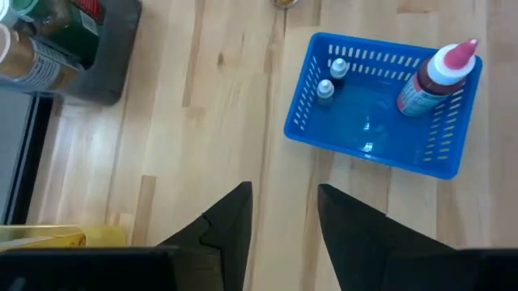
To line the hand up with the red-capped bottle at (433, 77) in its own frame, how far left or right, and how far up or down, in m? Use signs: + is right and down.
[0.124, -0.038]

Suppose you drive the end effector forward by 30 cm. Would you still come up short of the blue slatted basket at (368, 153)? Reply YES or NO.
NO

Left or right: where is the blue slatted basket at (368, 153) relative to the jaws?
right

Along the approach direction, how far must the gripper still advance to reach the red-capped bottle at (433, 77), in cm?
11.4

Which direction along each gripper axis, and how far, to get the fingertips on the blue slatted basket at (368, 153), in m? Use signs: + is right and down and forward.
[0.086, 0.030, 0.124]

